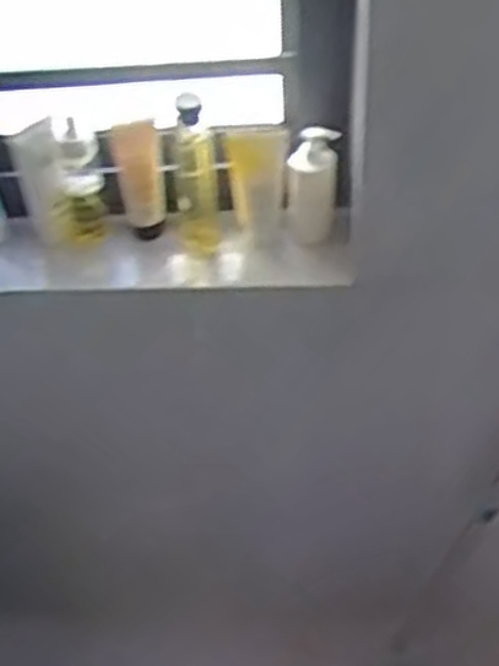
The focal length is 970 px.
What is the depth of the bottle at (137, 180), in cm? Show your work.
Edge pixels: (131, 121), (154, 238)
Physical span: about 15.5 cm
Span in pixels = sqrt((154 - 131)^2 + (238 - 121)^2) = 119 px
Distance = focal length * physical span / span in pixels = 970 * 15.5 / 119 = 126.3 cm
